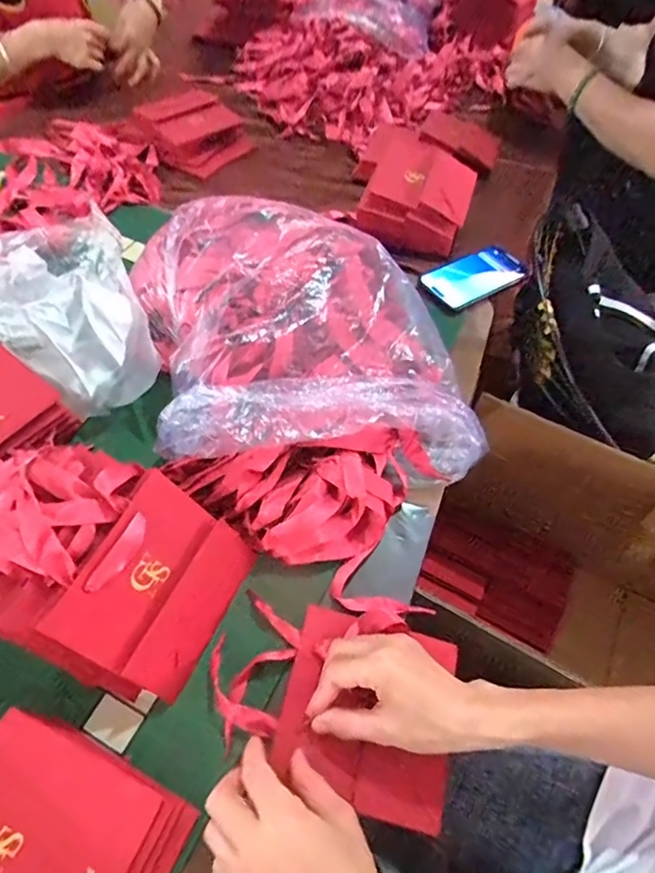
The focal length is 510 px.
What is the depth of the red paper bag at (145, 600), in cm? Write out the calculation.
Edges: (197, 504), (86, 659)
Real size ≈ 15.5 cm
Size in pixels = √((197 − 86)² + (659 − 504)²) = 191 px
Distance from the camera = focal length × real size / size in pixels = 510 × 15.5 / 191 = 41.4 cm
